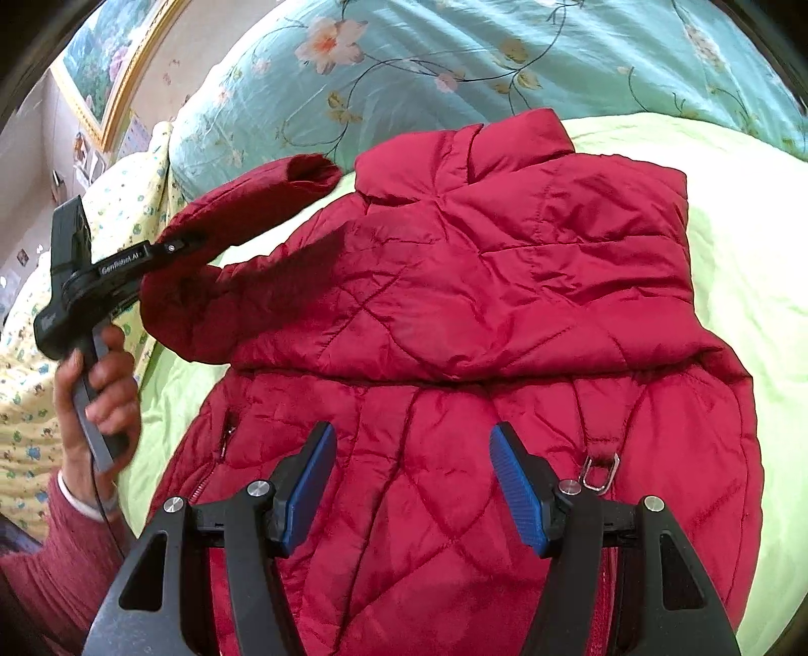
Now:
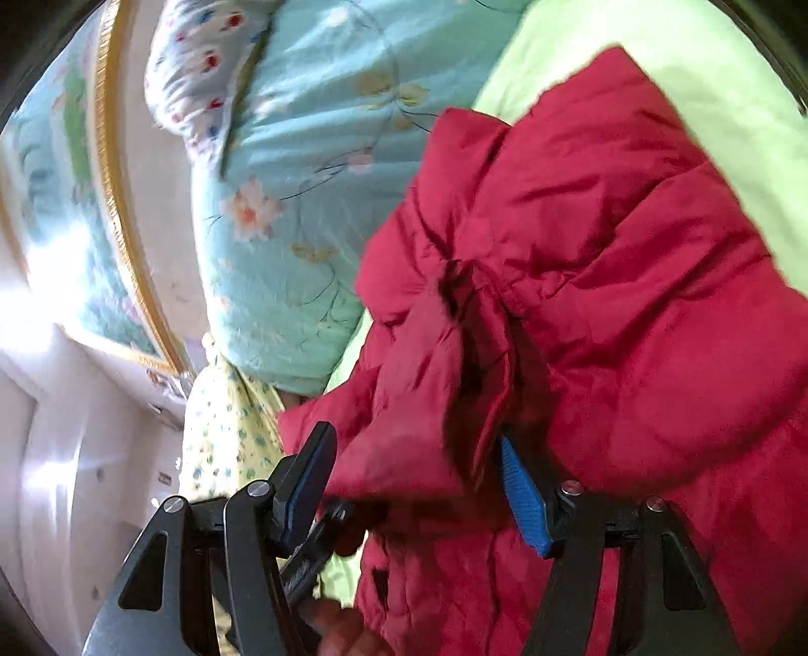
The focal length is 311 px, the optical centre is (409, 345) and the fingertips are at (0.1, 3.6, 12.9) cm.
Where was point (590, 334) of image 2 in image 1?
[574, 276]
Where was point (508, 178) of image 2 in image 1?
[587, 172]
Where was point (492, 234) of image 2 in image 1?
[548, 187]
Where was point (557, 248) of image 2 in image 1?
[587, 223]
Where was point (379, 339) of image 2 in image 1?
[349, 207]
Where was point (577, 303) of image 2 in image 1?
[575, 256]
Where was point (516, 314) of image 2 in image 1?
[531, 237]
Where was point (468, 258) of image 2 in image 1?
[506, 190]
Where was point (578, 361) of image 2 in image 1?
[556, 288]
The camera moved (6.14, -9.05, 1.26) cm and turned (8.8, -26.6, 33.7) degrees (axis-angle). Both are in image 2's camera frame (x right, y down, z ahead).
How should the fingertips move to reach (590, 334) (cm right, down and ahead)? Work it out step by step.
Same point in image 1: (574, 276)
Lens distortion: too large to triangulate
Depth by eye ≈ 11.5 cm
Right of the camera ≈ 7.6 cm
Down from the camera ≈ -0.5 cm
Offset = (right, down, depth) − fingertips = (7.6, -0.5, 11.5) − (0.1, 3.6, 12.9) = (7.5, -4.1, -1.4) cm
Between the fingers? no
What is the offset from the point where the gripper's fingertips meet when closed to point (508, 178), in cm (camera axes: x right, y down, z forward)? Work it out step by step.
Same point in image 1: (587, 172)
Lens distortion: noticeable, but triangulation still works here
Without the rotation = (587, 172) rotated by (-8.8, 26.6, -33.7) degrees = (639, 52)
Disparity in x = 639 − 508 = 131 px
Pixels from centre = 639 − 409 = 230 px
Depth = (focal length × move right − pixels from centre × move ahead) ÷ disparity = (311 × 6.14 − 230 × 1.26) ÷ 131 = (1909.54 − 289.8) ÷ 131 = 1619.74 ÷ 131 = 12.4 cm
Right of the camera ≈ 4.6 cm
Down from the camera ≈ -7.7 cm
Offset = (right, down, depth) − fingertips = (4.6, -7.7, 12.4) − (0.1, 3.6, 12.9) = (4.5, -11.3, -0.5) cm
Between the fingers? no
